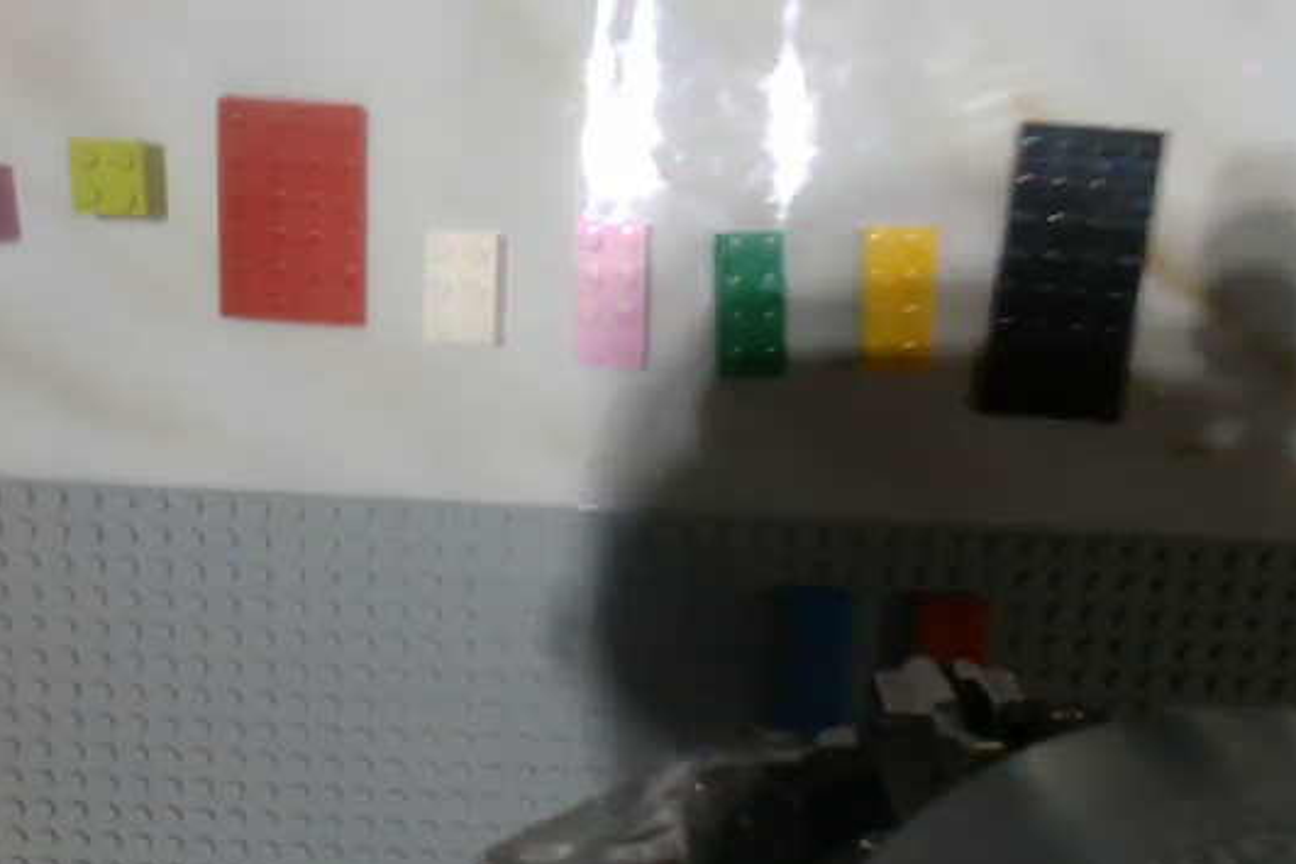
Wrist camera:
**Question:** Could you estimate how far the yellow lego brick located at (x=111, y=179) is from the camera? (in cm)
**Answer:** Approx. 27.7 centimetres

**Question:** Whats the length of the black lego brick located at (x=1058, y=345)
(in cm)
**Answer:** Approx. 7.5 centimetres

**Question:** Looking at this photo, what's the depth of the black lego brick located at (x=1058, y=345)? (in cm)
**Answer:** Approx. 29.3 centimetres

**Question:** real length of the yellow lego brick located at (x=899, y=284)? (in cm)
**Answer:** Approx. 3.7 centimetres

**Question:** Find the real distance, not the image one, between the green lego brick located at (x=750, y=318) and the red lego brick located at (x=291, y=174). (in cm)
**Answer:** Approx. 12.1 centimetres

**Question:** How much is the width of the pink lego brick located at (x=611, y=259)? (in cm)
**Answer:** Approx. 1.8 centimetres

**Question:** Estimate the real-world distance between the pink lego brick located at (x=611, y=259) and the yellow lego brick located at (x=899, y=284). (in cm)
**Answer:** Approx. 7.5 centimetres

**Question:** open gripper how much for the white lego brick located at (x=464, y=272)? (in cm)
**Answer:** Approx. 2.1 centimetres

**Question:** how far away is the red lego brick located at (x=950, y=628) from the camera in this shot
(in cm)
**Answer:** Approx. 29.9 centimetres

